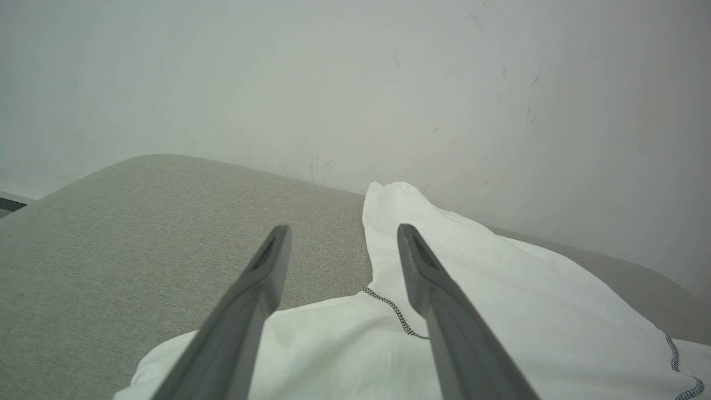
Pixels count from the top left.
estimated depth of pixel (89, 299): 7.9 inches
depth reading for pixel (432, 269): 3.2 inches
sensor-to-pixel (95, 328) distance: 7.2 inches
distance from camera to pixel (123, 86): 21.6 inches
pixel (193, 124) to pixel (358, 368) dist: 23.0 inches
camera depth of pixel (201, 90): 21.4 inches
